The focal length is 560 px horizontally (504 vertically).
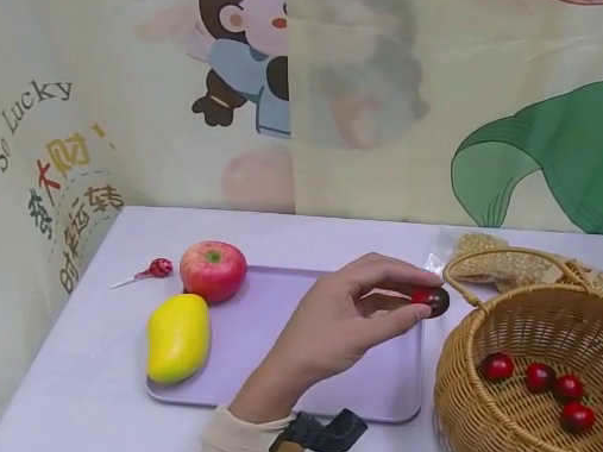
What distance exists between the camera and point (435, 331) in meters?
0.66

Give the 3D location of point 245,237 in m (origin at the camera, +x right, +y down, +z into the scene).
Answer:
(-0.077, 0.019, 0.801)

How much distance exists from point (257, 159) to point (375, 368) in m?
0.35

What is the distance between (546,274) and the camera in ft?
2.19

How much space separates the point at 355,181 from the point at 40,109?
1.378 ft

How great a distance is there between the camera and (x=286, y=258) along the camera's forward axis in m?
0.76

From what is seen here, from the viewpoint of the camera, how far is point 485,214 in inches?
30.54

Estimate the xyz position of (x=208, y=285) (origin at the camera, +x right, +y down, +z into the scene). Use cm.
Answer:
(-10.8, 7.8, 66.7)

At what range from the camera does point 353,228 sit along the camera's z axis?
0.81m

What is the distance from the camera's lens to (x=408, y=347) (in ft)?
2.10

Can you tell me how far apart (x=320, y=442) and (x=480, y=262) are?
1.210 feet

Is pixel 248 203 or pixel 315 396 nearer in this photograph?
pixel 315 396

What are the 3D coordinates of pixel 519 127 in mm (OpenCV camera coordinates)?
(263, -133, 665)

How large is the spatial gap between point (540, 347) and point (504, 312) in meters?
0.07

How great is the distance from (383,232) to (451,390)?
34.9 centimetres

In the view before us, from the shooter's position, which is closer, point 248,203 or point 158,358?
point 158,358

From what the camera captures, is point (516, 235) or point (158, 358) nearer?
point (158, 358)

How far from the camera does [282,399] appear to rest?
413mm

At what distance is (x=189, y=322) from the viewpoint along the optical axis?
630 mm

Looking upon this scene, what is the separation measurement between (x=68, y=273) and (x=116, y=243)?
0.08m

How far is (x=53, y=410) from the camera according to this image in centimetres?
60.6
